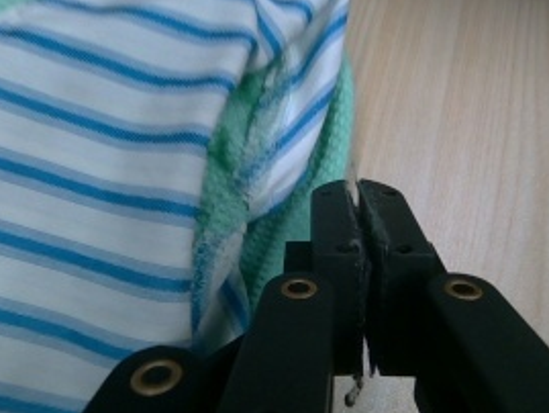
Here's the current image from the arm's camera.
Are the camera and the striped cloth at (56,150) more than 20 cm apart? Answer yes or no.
No
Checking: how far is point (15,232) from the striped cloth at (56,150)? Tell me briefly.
Roughly 2 cm.
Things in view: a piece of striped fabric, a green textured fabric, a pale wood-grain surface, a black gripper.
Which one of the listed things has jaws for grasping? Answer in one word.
Gripper
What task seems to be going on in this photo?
The robot seems to be handling fabric, perhaps to pick it up or fold it.
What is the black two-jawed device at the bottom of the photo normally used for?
It is normally used for grasping and holding objects.
